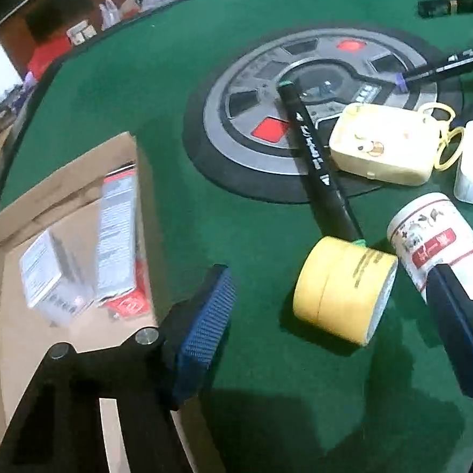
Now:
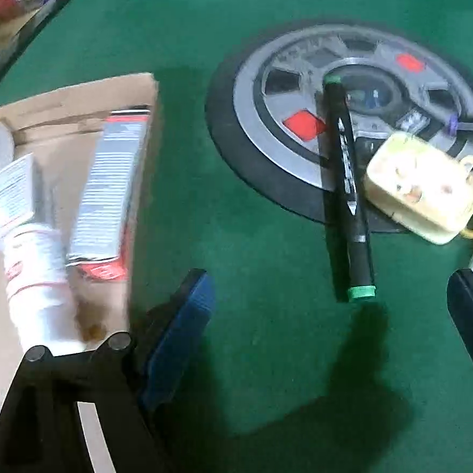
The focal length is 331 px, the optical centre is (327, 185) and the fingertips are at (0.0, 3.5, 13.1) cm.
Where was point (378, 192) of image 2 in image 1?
[345, 159]
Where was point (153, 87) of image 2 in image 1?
[133, 142]
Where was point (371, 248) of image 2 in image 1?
[352, 208]
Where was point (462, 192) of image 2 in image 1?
[421, 132]
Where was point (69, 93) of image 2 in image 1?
[65, 172]
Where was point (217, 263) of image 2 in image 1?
[225, 266]
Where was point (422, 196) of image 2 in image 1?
[385, 148]
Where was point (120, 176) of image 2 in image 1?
[124, 223]
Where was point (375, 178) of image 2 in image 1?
[338, 148]
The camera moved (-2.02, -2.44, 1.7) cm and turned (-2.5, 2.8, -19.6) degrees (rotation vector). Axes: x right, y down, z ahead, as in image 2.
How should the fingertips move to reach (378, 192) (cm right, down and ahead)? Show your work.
Match in image 1: (345, 159)
Lens distortion: small
Without the rotation = (345, 159) rotated by (2.5, -2.8, 19.6) degrees = (339, 150)
Parallax in y = 150 - 192 = -42 px
Pixels from centre = 150 - 185 = -35 px
Depth = (focal length · move down - pixels from centre · move ahead) / parallax = (331 · (-2.44) - (-35) · 1.7) / (-42) = (-807.64 - (-59.5)) / (-42) = -748.14 / (-42) = 17.8 cm
Right of the camera = (x - centre x) · depth / focal length = (378 - 327) · 17.8 / 331 = 2.7 cm
Down from the camera = (y - centre y) · depth / focal length = (192 - 185) · 17.8 / 331 = 0.4 cm
Offset = (right, down, depth) - fingertips = (2.7, 0.4, 17.8) - (0.0, 3.5, 13.1) = (2.7, -3.1, 4.7) cm
Is that point where the fingertips would close? no
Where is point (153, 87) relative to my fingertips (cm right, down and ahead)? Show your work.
Match in image 1: (133, 142)
Lens distortion: too large to triangulate
Depth ≈ 17.3 cm
Right of the camera ≈ -10.5 cm
Down from the camera ≈ -5.9 cm
Offset = (right, down, depth) - fingertips = (-10.5, -5.9, 17.3) - (0.0, 3.5, 13.1) = (-10.5, -9.4, 4.2) cm
Is that point where the fingertips would close? no
